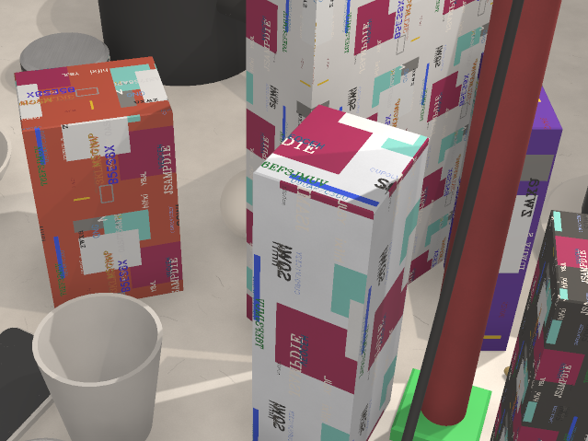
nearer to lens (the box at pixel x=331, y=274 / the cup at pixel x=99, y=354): box
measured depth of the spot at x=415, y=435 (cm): 58
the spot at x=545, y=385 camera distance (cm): 43
